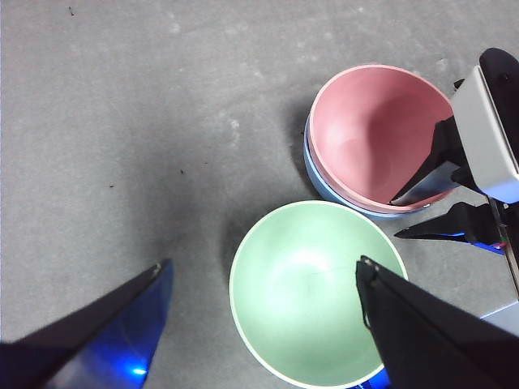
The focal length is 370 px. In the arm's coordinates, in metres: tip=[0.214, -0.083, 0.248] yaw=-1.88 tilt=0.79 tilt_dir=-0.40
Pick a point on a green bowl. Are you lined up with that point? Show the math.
Green bowl: at (296, 303)
Where the gripper would land, going straight down: (247, 320)
Error right in the picture ≈ 0.049 m
Error up in the picture ≈ 0.021 m
Picture right, in the arm's axes = (cos(yaw), sin(yaw)) = (cos(-1.88), sin(-1.88)) = (-0.304, -0.953)
Picture up, in the arm's axes = (-sin(yaw), cos(yaw)) = (0.953, -0.304)
Move = error right × picture right + error up × picture up = 0.049 × (-0.304, -0.953) + 0.021 × (0.953, -0.304) = (0.005, -0.053) m
New position = tip + move = (0.214, -0.083) + (0.005, -0.053) = (0.219, -0.136) m
Distance to move = √(0.005² + (-0.053)²) = 0.053 m
Lined up (within 0.02 m)? 0.053 ≥ 0.02, so no
